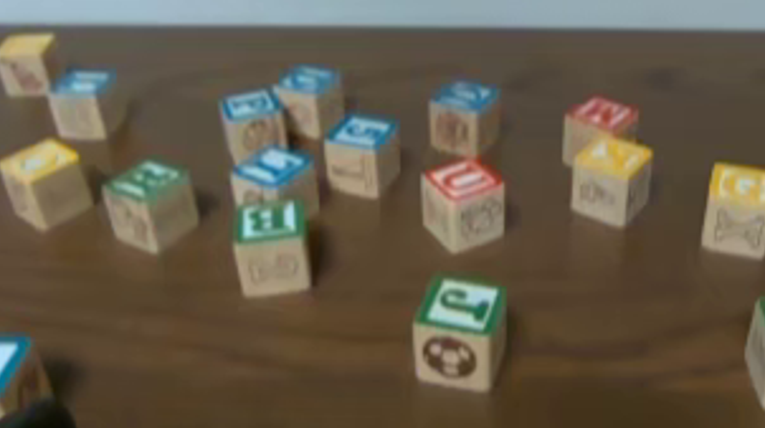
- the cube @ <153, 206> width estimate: 4 centimetres
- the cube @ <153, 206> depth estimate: 38 centimetres
